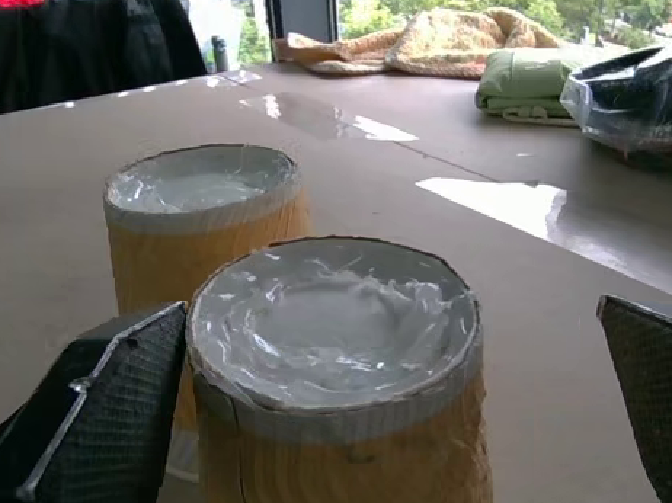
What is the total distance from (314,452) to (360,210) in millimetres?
249

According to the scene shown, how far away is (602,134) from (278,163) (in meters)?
0.265

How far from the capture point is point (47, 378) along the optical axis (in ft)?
0.233

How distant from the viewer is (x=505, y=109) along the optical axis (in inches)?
18.54

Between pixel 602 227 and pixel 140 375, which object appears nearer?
pixel 140 375

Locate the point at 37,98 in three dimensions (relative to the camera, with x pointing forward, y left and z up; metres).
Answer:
(0.946, 0.494, 0.254)

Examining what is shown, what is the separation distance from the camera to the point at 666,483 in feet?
0.260

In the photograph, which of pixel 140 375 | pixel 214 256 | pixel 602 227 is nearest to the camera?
pixel 140 375

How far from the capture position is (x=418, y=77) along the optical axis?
62.1 centimetres

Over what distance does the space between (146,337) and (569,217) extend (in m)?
0.272

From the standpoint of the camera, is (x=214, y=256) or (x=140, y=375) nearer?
(x=140, y=375)

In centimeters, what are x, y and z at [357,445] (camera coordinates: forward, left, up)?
(8.6, -0.3, -2.9)

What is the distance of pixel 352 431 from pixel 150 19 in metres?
1.009

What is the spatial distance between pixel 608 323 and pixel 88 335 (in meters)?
0.085

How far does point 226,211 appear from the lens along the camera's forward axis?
0.486ft

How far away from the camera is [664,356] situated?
82 millimetres

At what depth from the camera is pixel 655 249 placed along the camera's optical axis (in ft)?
0.898

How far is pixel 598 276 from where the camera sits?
0.830ft

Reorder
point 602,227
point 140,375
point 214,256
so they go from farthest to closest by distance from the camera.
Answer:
point 602,227
point 214,256
point 140,375

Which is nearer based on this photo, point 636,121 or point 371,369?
point 371,369

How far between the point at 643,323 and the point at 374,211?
241mm

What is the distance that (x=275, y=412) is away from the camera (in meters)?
0.085

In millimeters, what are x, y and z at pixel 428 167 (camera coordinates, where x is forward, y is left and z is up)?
(383, -62, 56)
